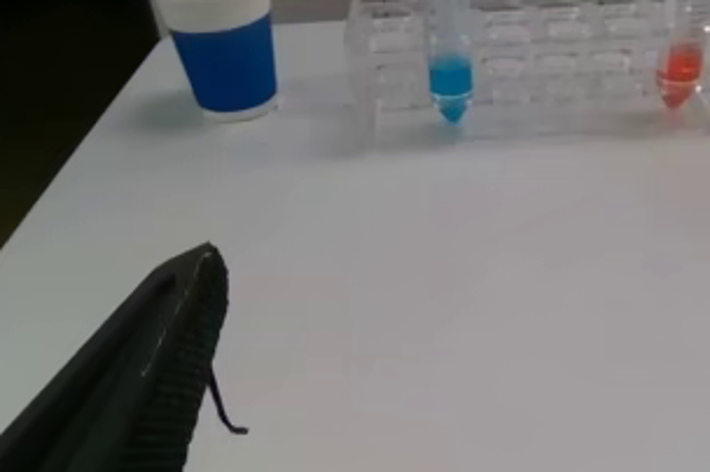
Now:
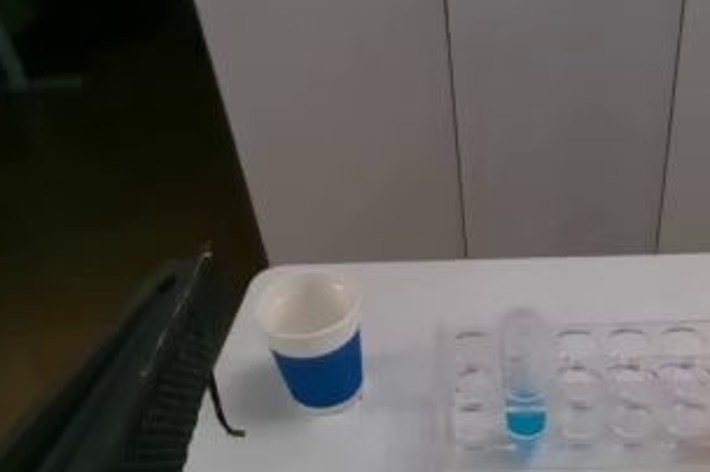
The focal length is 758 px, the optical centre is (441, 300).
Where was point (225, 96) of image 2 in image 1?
out of view
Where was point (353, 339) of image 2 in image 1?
[264, 23]
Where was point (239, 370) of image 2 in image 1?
[143, 101]
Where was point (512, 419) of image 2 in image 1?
[435, 76]
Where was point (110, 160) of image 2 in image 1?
[26, 94]
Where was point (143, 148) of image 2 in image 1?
[61, 83]
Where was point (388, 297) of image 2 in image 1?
[308, 43]
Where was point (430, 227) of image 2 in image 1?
hidden
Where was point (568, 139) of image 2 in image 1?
hidden
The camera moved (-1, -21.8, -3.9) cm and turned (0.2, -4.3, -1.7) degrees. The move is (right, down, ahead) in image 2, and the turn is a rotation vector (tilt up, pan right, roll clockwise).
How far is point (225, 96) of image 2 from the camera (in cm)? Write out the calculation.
In image 1: out of view, so can't triangulate
Estimated depth: about 127.4 cm
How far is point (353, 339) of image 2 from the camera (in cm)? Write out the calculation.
In image 1: (264, 23)
Lens distortion: small
With the camera's turn undone = (264, 23) rotated by (-0.2, 4.3, 1.7) degrees = (331, 26)
Parallax in y = 26 - 339 = -313 px
Pixels from centre = 26 - 300 = -274 px
Depth = (focal length * move down - pixels from centre * move ahead) / parallax = (758 * (-21.8) - (-274) * (-3.9)) / (-313) = (-16524.4 - 1068.6) / (-313) = -17593 / (-313) = 56.2 cm
